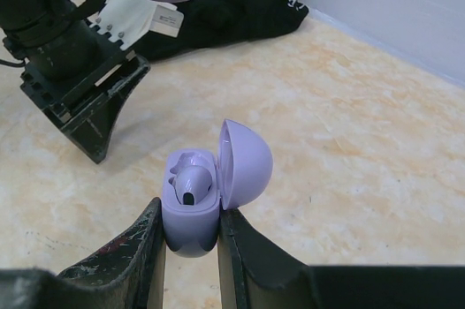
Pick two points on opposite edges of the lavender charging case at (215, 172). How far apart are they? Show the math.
Real span ~ 4.8 cm
Endpoints: (164, 231), (253, 131)
Span in pixels = sqrt((253 - 164)**2 + (231 - 131)**2) = 134 px
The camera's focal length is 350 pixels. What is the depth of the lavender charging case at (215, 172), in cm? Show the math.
Distance = focal length * real span / span in pixels = 350 * 4.8 / 134 = 12.5 cm
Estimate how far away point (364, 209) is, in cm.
35.9
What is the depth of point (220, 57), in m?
0.53
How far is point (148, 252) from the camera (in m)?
0.09
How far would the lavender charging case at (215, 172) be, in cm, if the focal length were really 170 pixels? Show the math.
Distance = focal length * real span / span in pixels = 170 * 4.8 / 134 = 6.1 cm
